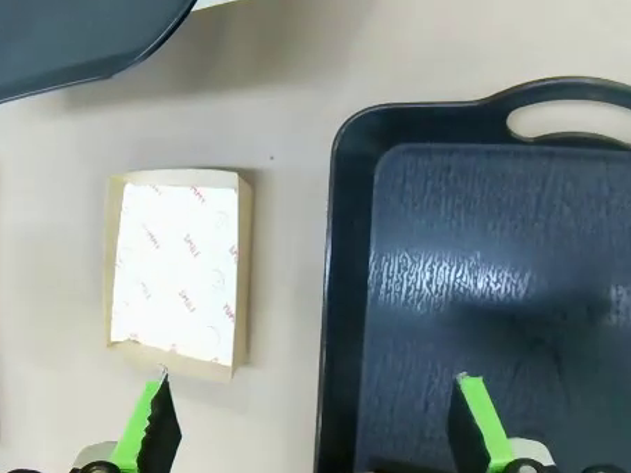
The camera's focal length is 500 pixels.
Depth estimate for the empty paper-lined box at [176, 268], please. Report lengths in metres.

0.384 metres

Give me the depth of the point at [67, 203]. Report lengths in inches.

17.8 inches

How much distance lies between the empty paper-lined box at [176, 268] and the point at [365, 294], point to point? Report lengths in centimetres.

15.8 centimetres

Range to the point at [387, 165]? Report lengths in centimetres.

30.6 centimetres

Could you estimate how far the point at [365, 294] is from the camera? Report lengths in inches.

12.3 inches

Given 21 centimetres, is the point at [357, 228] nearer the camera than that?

No

